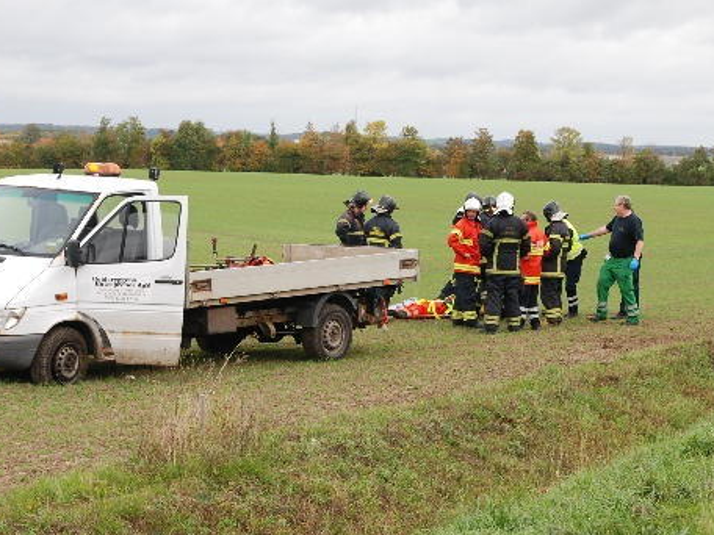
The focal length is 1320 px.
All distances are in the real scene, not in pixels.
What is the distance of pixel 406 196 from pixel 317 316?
57.2m

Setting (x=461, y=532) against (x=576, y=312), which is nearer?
(x=461, y=532)

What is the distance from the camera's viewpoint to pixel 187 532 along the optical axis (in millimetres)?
9229

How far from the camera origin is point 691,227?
200ft

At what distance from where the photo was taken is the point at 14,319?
13.7 m

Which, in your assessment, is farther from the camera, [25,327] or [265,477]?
[25,327]

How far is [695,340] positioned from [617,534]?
1101 centimetres

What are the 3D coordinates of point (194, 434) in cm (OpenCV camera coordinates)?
(-126, 130, 1023)

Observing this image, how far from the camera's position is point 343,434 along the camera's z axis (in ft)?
37.9

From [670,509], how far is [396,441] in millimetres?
3232

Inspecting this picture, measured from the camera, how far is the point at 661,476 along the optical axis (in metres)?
10.0

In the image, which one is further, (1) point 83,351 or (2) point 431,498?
(1) point 83,351

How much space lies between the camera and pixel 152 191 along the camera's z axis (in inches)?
605

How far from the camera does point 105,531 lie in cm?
879

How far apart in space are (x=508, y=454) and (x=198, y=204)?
5178 centimetres

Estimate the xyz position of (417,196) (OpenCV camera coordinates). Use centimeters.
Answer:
(338, -399, 7431)

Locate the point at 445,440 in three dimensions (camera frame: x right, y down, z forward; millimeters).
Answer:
(824, 1612, 12297)

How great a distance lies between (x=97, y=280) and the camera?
14560 millimetres

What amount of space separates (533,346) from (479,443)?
244 inches

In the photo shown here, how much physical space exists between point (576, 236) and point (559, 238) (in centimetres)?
114

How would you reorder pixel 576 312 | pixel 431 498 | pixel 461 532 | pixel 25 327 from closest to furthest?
1. pixel 461 532
2. pixel 431 498
3. pixel 25 327
4. pixel 576 312

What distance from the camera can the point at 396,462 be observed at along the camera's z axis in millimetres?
11395

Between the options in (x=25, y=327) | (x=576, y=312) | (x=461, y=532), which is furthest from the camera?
(x=576, y=312)
